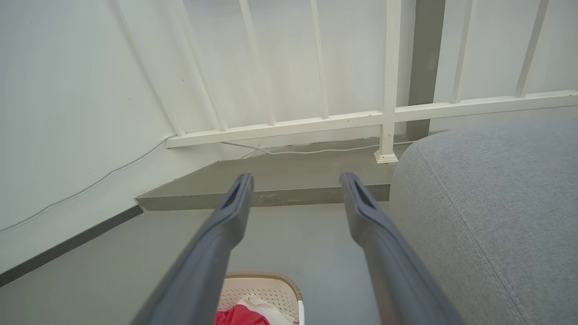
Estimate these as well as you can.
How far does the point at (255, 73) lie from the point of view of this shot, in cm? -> About 89.5 centimeters
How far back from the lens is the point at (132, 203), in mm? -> About 889 millimeters
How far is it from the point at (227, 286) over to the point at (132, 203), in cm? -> About 67.8 centimeters
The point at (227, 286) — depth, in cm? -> About 45.7 centimeters
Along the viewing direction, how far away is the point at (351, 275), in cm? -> About 53.3 centimeters
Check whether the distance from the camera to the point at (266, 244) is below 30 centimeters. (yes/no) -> No
